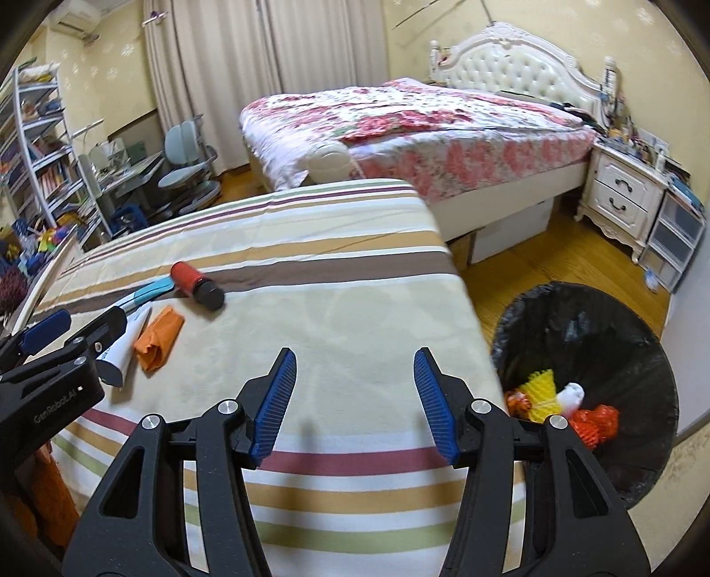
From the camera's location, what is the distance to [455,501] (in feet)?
0.30

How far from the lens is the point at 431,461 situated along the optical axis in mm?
109

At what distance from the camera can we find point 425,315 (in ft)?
0.57

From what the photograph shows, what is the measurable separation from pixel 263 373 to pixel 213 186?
2.47 m

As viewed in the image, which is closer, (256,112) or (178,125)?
(256,112)

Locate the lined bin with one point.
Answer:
[621,320]

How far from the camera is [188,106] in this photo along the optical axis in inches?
70.68

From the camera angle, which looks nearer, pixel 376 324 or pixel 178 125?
pixel 376 324

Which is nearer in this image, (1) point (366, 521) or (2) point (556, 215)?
(1) point (366, 521)

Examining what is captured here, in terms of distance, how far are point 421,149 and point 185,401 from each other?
2.237 feet

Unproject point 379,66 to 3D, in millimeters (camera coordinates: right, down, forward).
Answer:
(266, -2501, 2362)

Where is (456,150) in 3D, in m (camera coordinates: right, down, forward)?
(0.276, -0.375, 0.654)

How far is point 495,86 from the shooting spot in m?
1.62

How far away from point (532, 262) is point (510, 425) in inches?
51.39

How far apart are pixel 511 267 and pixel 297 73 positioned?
261.3 cm

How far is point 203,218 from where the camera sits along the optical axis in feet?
1.10

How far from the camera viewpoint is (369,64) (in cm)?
230.4

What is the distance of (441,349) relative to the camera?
6.13 inches
